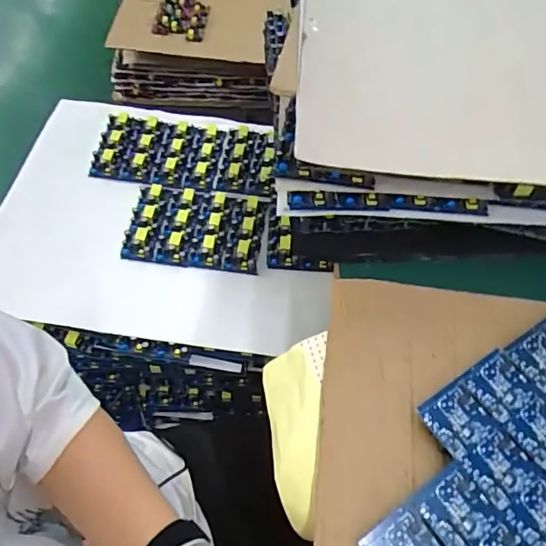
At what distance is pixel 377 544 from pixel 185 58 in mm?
1106

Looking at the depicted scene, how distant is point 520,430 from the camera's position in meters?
0.389

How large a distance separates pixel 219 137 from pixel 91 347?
1.293 feet

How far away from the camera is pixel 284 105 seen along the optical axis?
503 mm

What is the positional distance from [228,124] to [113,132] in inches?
7.47

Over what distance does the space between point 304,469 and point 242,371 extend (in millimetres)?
280

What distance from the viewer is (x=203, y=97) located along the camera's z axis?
1317 millimetres

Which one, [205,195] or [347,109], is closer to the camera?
[347,109]

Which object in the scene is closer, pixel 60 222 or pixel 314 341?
pixel 314 341

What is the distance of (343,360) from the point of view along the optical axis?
17.23 inches

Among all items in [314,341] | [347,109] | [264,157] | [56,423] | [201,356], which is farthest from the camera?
[264,157]

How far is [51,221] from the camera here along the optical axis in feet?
2.442

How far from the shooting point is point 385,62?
536mm

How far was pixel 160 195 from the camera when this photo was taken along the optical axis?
0.753 m

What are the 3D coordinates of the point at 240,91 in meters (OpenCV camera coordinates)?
(-0.083, -0.467, 1.294)

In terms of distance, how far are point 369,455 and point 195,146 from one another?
0.587 m

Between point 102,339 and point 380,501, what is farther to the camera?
point 102,339

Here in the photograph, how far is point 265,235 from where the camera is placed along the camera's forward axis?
72.7 cm

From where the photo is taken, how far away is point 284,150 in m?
0.471

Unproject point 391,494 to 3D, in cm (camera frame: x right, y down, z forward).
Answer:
(8.8, 16.6, 37.4)

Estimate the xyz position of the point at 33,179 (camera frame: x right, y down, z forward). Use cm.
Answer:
(-36.5, -14.3, 76.6)

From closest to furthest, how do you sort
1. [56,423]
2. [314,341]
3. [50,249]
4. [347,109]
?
1. [56,423]
2. [314,341]
3. [347,109]
4. [50,249]

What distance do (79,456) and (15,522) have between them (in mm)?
86
